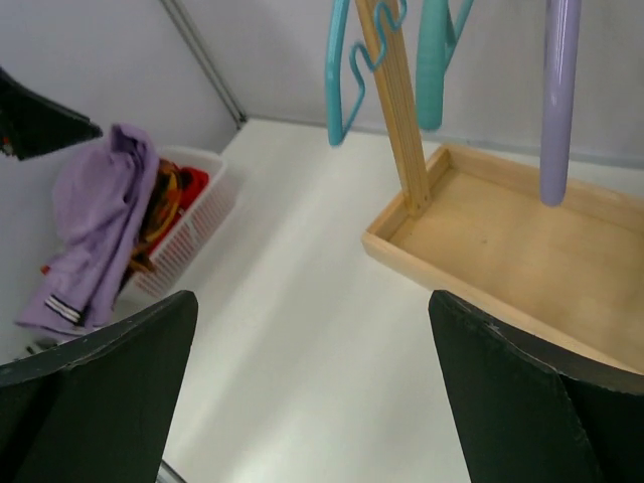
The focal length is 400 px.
Question: What distance is the white slatted plastic basket seen at [197, 215] from the camera at? (Unit: inches)
Answer: 29.6 inches

